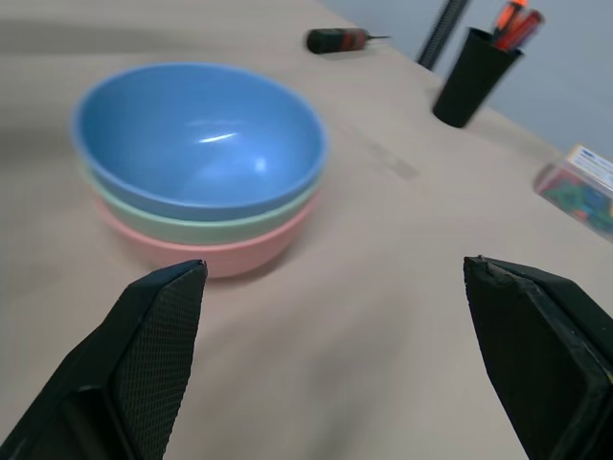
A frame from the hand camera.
> What's the distance from my viewpoint to the pink bowl at (225,253)? In centimeters, please. Roughly is fine.
20
> Work out how far the green bowl at (202,225) is from the camera's viewpoint. In centimeters, please. Roughly is fine.
18
